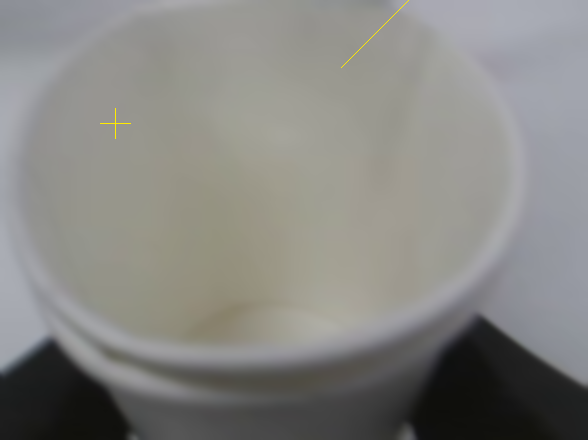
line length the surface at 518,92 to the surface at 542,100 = 14 millimetres
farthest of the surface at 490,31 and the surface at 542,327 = the surface at 490,31
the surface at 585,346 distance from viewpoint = 214 millimetres
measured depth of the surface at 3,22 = 363 millimetres
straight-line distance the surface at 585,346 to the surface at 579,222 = 66 millimetres
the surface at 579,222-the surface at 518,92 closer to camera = the surface at 579,222
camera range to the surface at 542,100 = 315 millimetres
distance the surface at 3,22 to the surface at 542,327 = 368 millimetres
